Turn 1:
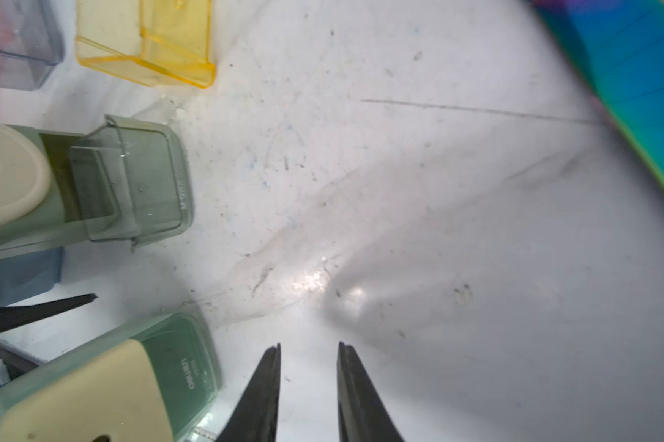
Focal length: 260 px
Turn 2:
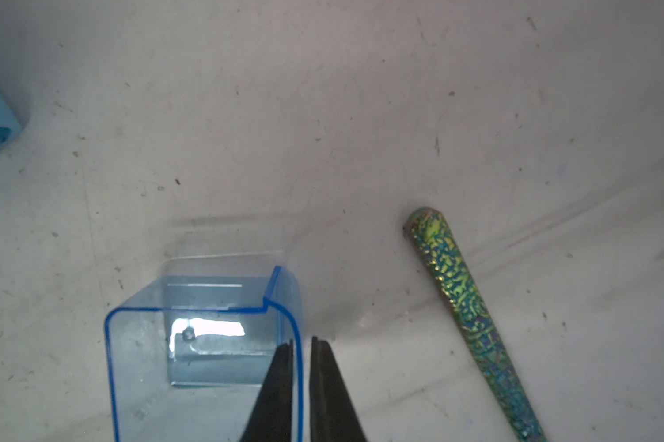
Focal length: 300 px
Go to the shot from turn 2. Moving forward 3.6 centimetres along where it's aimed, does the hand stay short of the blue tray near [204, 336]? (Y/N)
N
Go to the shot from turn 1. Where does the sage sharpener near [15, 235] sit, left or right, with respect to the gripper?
left
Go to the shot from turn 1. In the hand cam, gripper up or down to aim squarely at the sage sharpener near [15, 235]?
up
